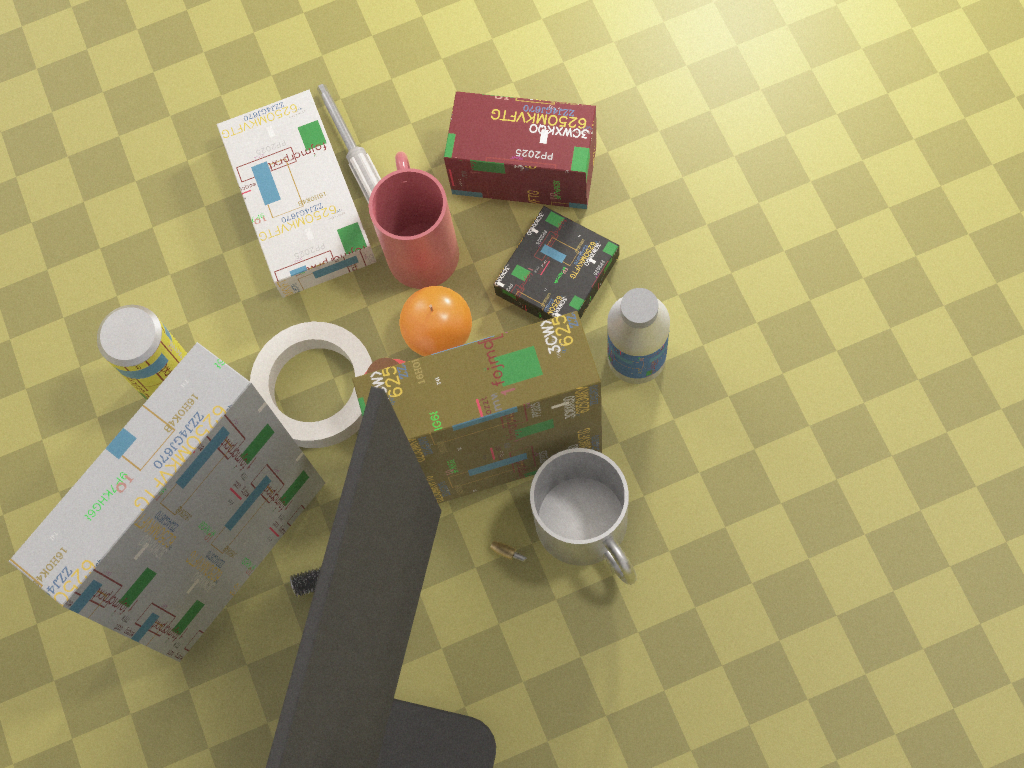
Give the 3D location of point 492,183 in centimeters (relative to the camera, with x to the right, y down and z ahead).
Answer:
(-1.7, -17.9, 130.6)

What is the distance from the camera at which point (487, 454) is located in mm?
1156

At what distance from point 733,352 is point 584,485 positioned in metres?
0.18

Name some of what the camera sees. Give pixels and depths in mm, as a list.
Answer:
- box (495, 405): 1068 mm
- bottle (637, 336): 1182 mm

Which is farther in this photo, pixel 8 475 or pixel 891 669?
pixel 8 475

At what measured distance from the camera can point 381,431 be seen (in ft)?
2.93

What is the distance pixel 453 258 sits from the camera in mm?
1298

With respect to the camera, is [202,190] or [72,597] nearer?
[72,597]

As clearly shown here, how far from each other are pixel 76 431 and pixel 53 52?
38.8 cm

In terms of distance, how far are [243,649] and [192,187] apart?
0.43 metres

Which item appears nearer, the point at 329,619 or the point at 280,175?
the point at 329,619

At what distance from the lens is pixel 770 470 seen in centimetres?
124.2

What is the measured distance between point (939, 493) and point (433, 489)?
0.42 m

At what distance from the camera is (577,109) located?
1278mm

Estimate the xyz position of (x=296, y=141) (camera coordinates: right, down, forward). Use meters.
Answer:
(-0.195, -0.220, 1.327)

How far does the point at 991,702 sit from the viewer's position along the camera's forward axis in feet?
3.84

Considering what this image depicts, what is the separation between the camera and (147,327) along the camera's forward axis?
117.4cm

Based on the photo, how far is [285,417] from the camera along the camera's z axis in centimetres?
125.9
